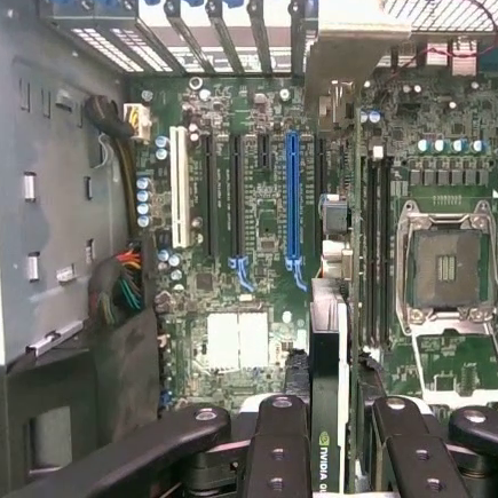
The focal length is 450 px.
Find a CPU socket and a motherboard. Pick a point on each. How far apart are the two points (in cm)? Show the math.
CPU socket: at (445, 274), depth ~ 34.2 cm
Motherboard: at (247, 182), depth ~ 33.4 cm
Gap in the image plane ~ 16.4 cm
Depth gap = 34.2 - 33.4 = 0.8 cm
Distance = sqrt(gap in the image plane**2 + depth gap**2) = sqrt(16.4**2 + 0.8**2) = 16.4 cm
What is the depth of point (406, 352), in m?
0.347
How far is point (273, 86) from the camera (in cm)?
33.1
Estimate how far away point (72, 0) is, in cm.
21.3
